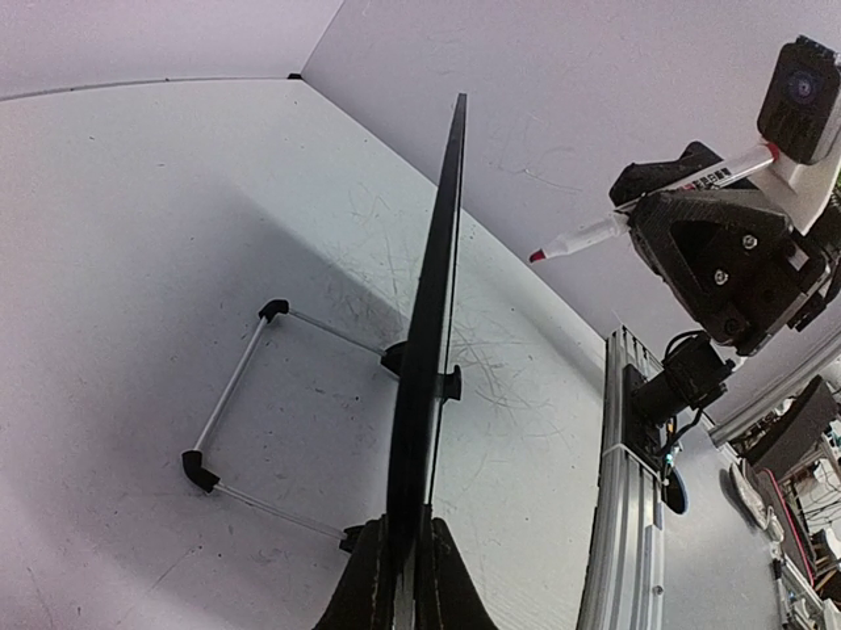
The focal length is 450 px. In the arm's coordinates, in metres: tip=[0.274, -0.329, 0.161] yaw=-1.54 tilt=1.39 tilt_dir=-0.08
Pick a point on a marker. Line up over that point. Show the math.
Marker: at (728, 171)
Spot straight below the gripper: (240, 620)
Gap right in the picture ~ 0.084 m
Gap up in the picture ~ 0.110 m
Picture right, in the arm's axes = (cos(yaw), sin(yaw)) = (cos(-1.54), sin(-1.54)) = (0.031, -1.000)
Picture up, in the arm's axes = (-sin(yaw), cos(yaw)) = (1.000, 0.031)
Move = gap right * picture right + gap up * picture up = 0.084 * (0.031, -1.000) + 0.110 * (1.000, 0.031) = (0.113, -0.081) m
New position = tip + move = (0.274, -0.329) + (0.113, -0.081) = (0.387, -0.410) m
Length of the move = sqrt(0.113**2 + (-0.081)**2) = 0.139 m
Lined up already (within 0.02 m)? 0.139 >= 0.02, so no
